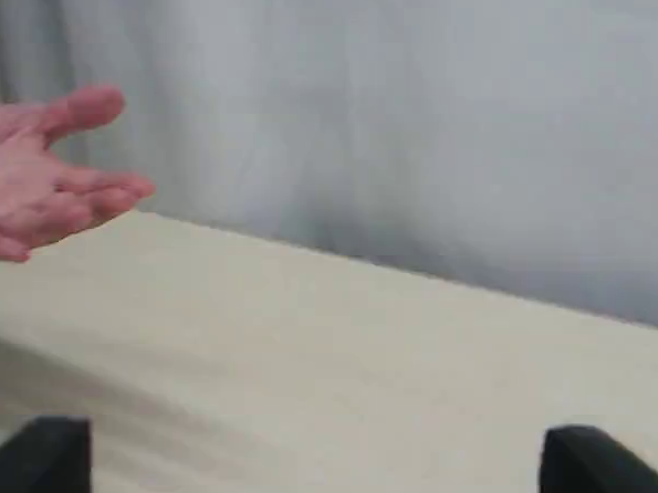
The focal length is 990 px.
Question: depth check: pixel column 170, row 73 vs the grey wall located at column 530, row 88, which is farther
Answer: Pixel column 170, row 73

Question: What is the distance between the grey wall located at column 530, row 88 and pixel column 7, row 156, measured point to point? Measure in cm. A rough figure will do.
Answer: 34 centimeters

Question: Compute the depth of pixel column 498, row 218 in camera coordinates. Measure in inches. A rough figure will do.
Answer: 29 inches

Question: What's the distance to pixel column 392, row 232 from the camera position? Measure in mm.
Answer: 784 millimeters

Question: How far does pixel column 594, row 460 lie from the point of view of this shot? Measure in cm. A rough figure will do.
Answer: 11 centimeters

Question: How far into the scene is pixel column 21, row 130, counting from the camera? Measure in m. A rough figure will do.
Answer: 0.56 meters

